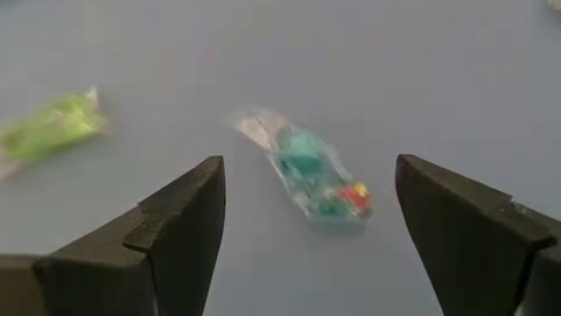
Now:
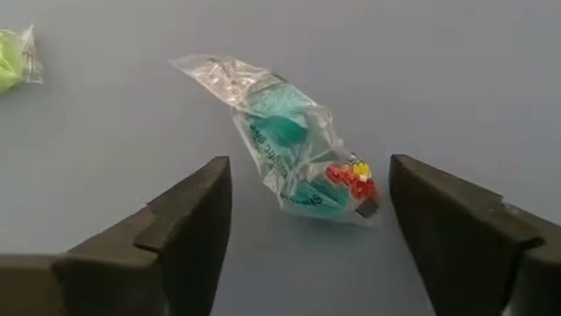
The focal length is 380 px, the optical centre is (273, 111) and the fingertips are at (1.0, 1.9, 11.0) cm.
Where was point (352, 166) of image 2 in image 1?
[354, 185]
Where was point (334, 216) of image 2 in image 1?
[342, 220]
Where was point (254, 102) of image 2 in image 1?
[282, 144]
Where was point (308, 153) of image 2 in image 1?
[323, 178]
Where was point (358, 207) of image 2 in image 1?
[359, 213]
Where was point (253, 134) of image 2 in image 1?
[283, 167]
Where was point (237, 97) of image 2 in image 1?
[271, 142]
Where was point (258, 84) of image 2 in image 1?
[282, 130]
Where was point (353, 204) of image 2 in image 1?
[356, 212]
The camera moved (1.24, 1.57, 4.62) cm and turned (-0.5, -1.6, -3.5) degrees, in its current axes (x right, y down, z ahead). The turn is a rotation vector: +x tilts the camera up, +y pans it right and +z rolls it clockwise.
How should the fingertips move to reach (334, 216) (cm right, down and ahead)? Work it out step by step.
Same point in image 1: (342, 220)
Lens distortion: small, but the parallax is too slight for a reliable depth
Depth by eye ≈ 10.3 cm
Right of the camera = (x - centre x) * depth / focal length = (334 - 273) * 10.3 / 380 = 1.7 cm
Down from the camera = (y - centre y) * depth / focal length = (216 - 111) * 10.3 / 380 = 2.8 cm
Offset = (right, down, depth) - fingertips = (1.7, 2.8, 10.3) - (1.0, 1.9, 11.0) = (0.7, 0.9, -0.7) cm
Would closing now pinch that exact spot? yes
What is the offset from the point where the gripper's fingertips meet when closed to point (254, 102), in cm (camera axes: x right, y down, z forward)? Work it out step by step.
Same point in image 1: (282, 144)
Lens distortion: small
Corrected for the turn = (282, 144) rotated by (0.5, 1.6, 3.5) degrees = (291, 142)
Shift in y = 142 - 102 = 40 px
Pixels from centre = 142 - 111 = 31 px
Depth = (focal length * move down - pixels from centre * move ahead) / shift = (380 * 1.57 - 31 * 4.62) / 40 = (596.6 - 143.22) / 40 = 453.38 / 40 = 11.3 cm
Right of the camera = (x - centre x) * depth / focal length = (254 - 273) * 11.3 / 380 = -0.6 cm
Down from the camera = (y - centre y) * depth / focal length = (102 - 111) * 11.3 / 380 = -0.3 cm
Offset = (right, down, depth) - fingertips = (-0.6, -0.3, 11.3) - (1.0, 1.9, 11.0) = (-1.6, -2.2, 0.3) cm
Would closing now pinch that exact spot? no
